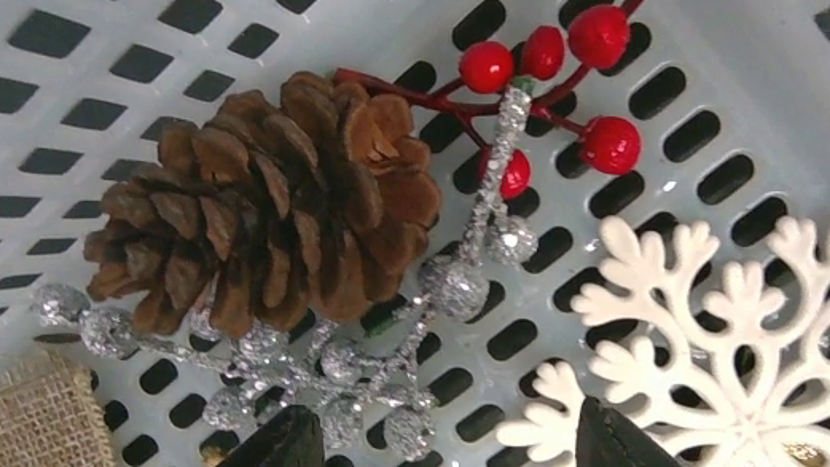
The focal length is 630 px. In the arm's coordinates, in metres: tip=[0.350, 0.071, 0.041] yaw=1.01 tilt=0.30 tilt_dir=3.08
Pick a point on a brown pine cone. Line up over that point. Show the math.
Brown pine cone: pixel (297, 206)
Going straight down, the gripper lands at: (473, 374)
Offset right in the picture ~ -0.020 m
Offset up in the picture ~ 0.037 m
Picture right, in the arm's axes = (cos(yaw), sin(yaw)) = (cos(1.01), sin(1.01)) = (0.532, 0.847)
Picture up, in the arm's axes = (-sin(yaw), cos(yaw)) = (-0.847, 0.532)
Move = offset right * picture right + offset up * picture up = -0.020 * (0.532, 0.847) + 0.037 * (-0.847, 0.532) = (-0.042, 0.003) m
Target = tip + move = (0.350, 0.071) + (-0.042, 0.003) = (0.308, 0.074) m
Distance to move = sqrt((-0.042)**2 + 0.003**2) = 0.042 m
Lined up before moving (within 0.02 m)? 0.042 >= 0.02, so no
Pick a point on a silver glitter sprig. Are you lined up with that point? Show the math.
Silver glitter sprig: pixel (328, 376)
Going straight down, the gripper lands at: (473, 374)
Offset right in the picture ~ -0.027 m
Offset up in the picture ~ -0.002 m
Picture right, in the arm's axes = (cos(yaw), sin(yaw)) = (cos(1.01), sin(1.01)) = (0.532, 0.847)
Picture up, in the arm's axes = (-sin(yaw), cos(yaw)) = (-0.847, 0.532)
Move = offset right * picture right + offset up * picture up = -0.027 * (0.532, 0.847) + (-0.002) * (-0.847, 0.532) = (-0.013, -0.024) m
Target = tip + move = (0.350, 0.071) + (-0.013, -0.024) = (0.337, 0.047) m
Distance to move = sqrt((-0.013)**2 + (-0.024)**2) = 0.027 m
Lined up (within 0.02 m)? 0.027 >= 0.02, so no
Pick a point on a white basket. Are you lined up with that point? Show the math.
White basket: pixel (795, 58)
Going straight down, the gripper lands at: (473, 374)
Offset right in the picture ~ 0.050 m
Offset up in the picture ~ 0.057 m
Picture right, in the arm's axes = (cos(yaw), sin(yaw)) = (cos(1.01), sin(1.01)) = (0.532, 0.847)
Picture up, in the arm's axes = (-sin(yaw), cos(yaw)) = (-0.847, 0.532)
Move = offset right * picture right + offset up * picture up = 0.050 * (0.532, 0.847) + 0.057 * (-0.847, 0.532) = (-0.022, 0.073) m
Target = tip + move = (0.350, 0.071) + (-0.022, 0.073) = (0.328, 0.144) m
Distance to move = sqrt((-0.022)**2 + 0.073**2) = 0.076 m
Lined up (within 0.02 m)? 0.076 >= 0.02, so no
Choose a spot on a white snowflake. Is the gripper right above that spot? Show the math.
White snowflake: pixel (778, 466)
Going straight down, the gripper lands at: (473, 374)
Offset right in the picture ~ 0.055 m
Offset up in the picture ~ -0.013 m
Picture right, in the arm's axes = (cos(yaw), sin(yaw)) = (cos(1.01), sin(1.01)) = (0.532, 0.847)
Picture up, in the arm's axes = (-sin(yaw), cos(yaw)) = (-0.847, 0.532)
Move = offset right * picture right + offset up * picture up = 0.055 * (0.532, 0.847) + (-0.013) * (-0.847, 0.532) = (0.040, 0.040) m
Target = tip + move = (0.350, 0.071) + (0.040, 0.040) = (0.390, 0.111) m
Distance to move = sqrt(0.040**2 + 0.040**2) = 0.057 m
Lined up (within 0.02 m)? 0.057 >= 0.02, so no
